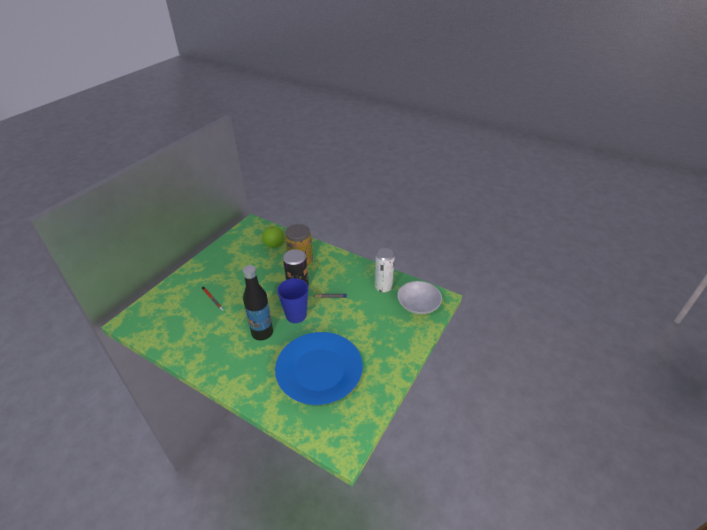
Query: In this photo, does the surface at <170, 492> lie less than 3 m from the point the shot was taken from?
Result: yes
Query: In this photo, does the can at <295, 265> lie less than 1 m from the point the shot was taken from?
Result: no
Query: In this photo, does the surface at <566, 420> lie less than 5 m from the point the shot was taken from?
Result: yes
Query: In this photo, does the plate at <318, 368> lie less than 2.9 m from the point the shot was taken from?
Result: yes
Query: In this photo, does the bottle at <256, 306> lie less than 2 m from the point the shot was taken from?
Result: yes
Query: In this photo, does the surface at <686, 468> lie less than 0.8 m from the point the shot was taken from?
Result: no
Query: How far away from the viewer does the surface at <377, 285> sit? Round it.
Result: about 1.3 m
